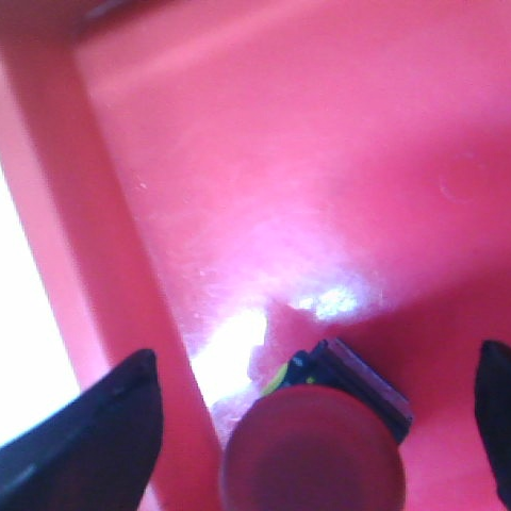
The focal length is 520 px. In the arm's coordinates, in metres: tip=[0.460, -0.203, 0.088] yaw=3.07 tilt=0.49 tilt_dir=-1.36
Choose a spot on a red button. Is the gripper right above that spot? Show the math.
Red button: pixel (314, 448)
Going straight down, the gripper lands at: (329, 387)
Gap right in the image ≈ 0.000 m
Gap up in the image ≈ -0.009 m
Image right, in the arm's axes = (cos(yaw), sin(yaw)) = (cos(3.07), sin(3.07)) = (-0.997, 0.072)
Image up, in the arm's axes = (-sin(yaw), cos(yaw)) = (-0.072, -0.997)
Move = gap right · image right + gap up · image up = 0.000 · (-0.997, 0.072) + (-0.009) · (-0.072, -0.997) = (0.001, 0.009) m
Goal = tip + move = (0.460, -0.203) + (0.001, 0.009) = (0.461, -0.194) m
Distance to move = √(0.001² + 0.009²) = 0.009 m
Lined up (within 0.02 m)? 0.009 < 0.02, so yes
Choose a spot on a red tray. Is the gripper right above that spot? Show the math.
Red tray: pixel (426, 171)
Going straight down, the gripper lands at: (329, 387)
Gap right in the image ≈ 0.027 m
Gap up in the image ≈ 0.062 m
Image right, in the arm's axes = (cos(yaw), sin(yaw)) = (cos(3.07), sin(3.07)) = (-0.997, 0.072)
Image up, in the arm's axes = (-sin(yaw), cos(yaw)) = (-0.072, -0.997)
Move = gap right · image right + gap up · image up = 0.027 · (-0.997, 0.072) + 0.062 · (-0.072, -0.997) = (-0.031, -0.060) m
Goal = tip + move = (0.460, -0.203) + (-0.031, -0.060) = (0.429, -0.263) m
Distance to move = √((-0.031)² + (-0.060)²) = 0.068 m
Lined up (within 0.02 m)? 0.068 ≥ 0.02, so no
